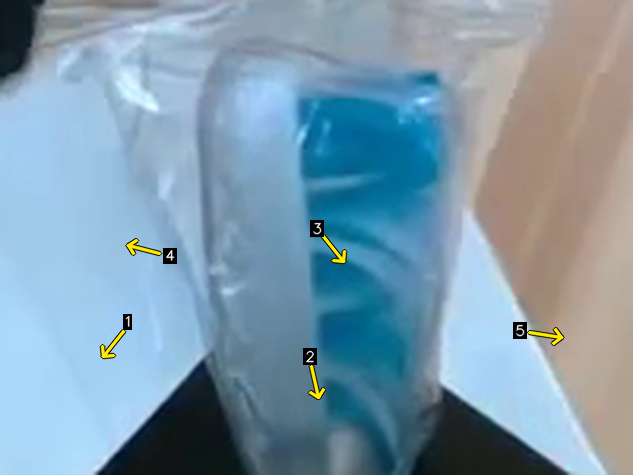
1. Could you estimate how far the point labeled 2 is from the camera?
87 mm
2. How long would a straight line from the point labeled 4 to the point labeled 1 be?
27 mm
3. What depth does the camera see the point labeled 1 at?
245 mm
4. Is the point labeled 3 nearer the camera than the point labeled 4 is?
yep
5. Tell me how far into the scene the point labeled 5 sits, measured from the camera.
327 mm
